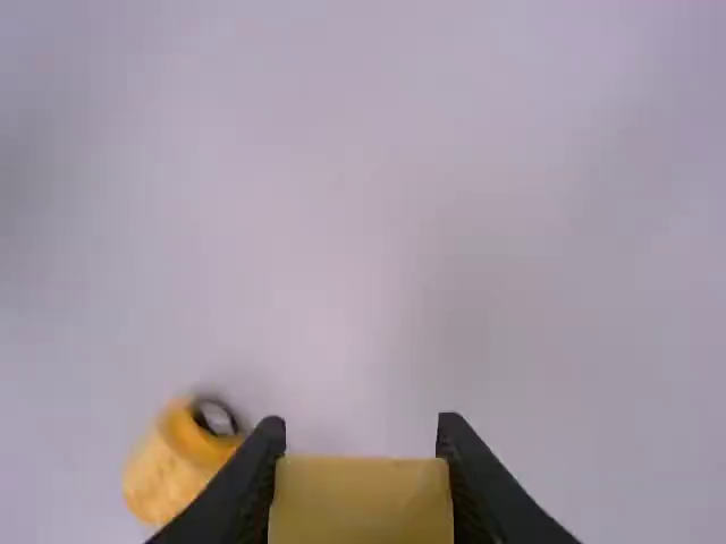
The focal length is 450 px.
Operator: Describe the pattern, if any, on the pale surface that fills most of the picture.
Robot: plain, no clear pattern
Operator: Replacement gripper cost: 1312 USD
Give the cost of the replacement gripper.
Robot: 1312 USD
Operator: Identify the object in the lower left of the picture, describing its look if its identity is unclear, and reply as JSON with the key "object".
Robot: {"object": "small orange-yellow rounded thing with a dark-rimmed end"}
Operator: I'd like the distance from the camera to point (x=98, y=487). Measure in mm.
Robot: 257
Operator: Is the point at pixel (x=361, y=501) at less than 54mm from the camera? True or false?
Robot: false
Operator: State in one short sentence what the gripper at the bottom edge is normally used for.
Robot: It is used for grasping and holding objects.
